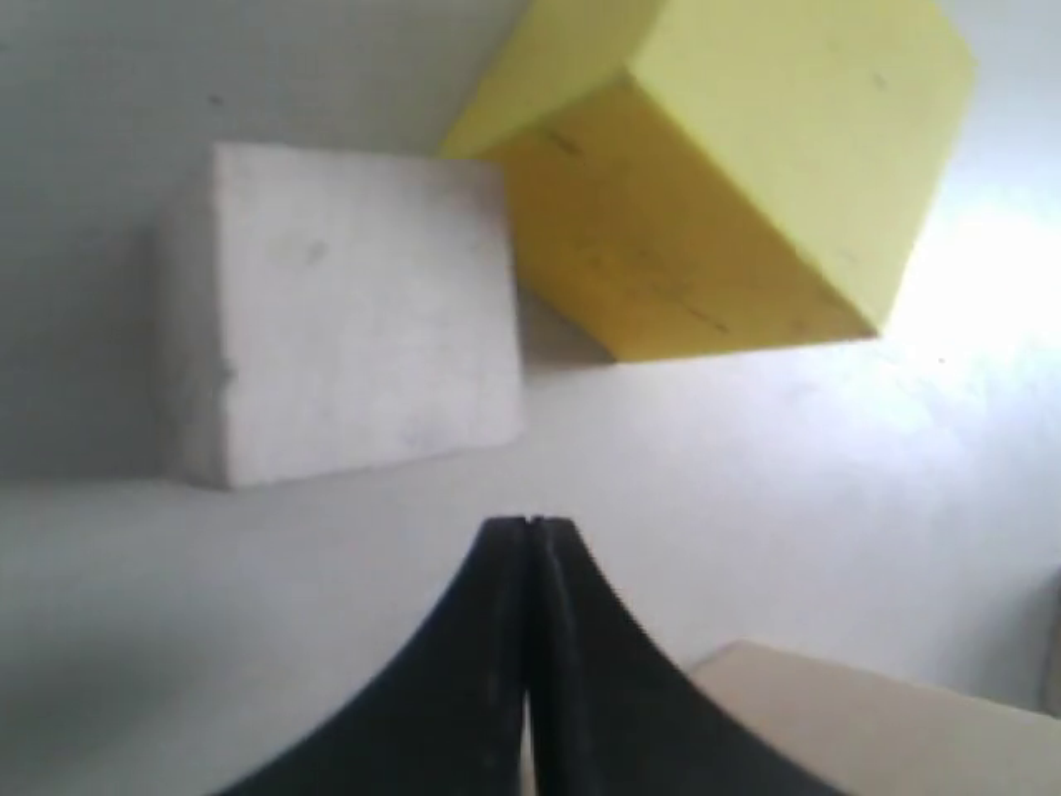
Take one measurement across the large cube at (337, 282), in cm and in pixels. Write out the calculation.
Real span ≈ 3.7 cm
Edges: (334, 153), (343, 468)
Span in pixels = √((343 - 334)² + (468 - 153)²) = 315 px
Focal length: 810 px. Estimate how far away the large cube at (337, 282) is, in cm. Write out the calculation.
Depth = focal length × real span / span in pixels = 810 × 3.7 / 315 = 9.5 cm
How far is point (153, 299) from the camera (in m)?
0.123
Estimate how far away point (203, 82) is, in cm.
13.0
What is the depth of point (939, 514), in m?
0.236
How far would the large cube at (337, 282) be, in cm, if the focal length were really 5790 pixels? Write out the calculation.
Depth = focal length × real span / span in pixels = 5790 × 3.7 / 315 = 68.0 cm
